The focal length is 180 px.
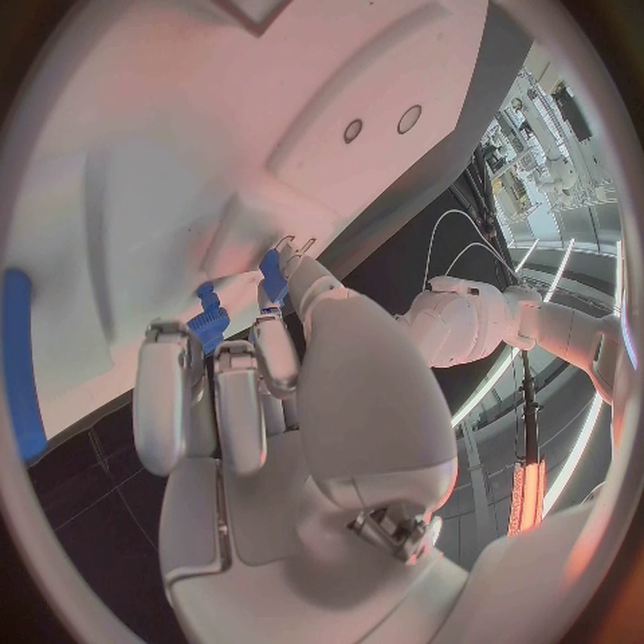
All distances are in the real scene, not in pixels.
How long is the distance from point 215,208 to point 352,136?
0.078 meters

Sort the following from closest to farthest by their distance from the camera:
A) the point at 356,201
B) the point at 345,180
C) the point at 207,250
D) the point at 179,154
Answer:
the point at 179,154 < the point at 207,250 < the point at 345,180 < the point at 356,201

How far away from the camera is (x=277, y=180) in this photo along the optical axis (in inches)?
3.34

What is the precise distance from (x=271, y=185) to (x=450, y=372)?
1.150 m

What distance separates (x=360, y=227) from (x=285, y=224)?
171 mm

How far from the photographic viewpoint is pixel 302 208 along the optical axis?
0.388 feet

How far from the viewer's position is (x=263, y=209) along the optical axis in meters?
0.095

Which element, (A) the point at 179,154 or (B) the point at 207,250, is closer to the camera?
(A) the point at 179,154

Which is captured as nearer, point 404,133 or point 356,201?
point 404,133

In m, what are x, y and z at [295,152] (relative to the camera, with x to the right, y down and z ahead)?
(-0.009, -0.063, 0.070)

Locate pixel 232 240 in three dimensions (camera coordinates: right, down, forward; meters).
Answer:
(-0.049, -0.038, 0.096)

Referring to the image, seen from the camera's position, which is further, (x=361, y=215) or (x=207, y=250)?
(x=361, y=215)

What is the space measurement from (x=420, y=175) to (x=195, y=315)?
0.309 metres

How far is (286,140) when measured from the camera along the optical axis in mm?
65

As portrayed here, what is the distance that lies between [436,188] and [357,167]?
0.378m

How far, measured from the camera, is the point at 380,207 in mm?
226

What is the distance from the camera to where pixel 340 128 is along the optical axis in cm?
6.9

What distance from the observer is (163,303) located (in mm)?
95

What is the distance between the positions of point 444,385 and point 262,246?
3.712ft

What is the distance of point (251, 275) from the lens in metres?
0.164

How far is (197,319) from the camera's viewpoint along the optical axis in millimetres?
144

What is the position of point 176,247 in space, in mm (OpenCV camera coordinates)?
(-70, -30, 73)

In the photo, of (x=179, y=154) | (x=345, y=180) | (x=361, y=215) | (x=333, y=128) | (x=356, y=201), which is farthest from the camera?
(x=361, y=215)
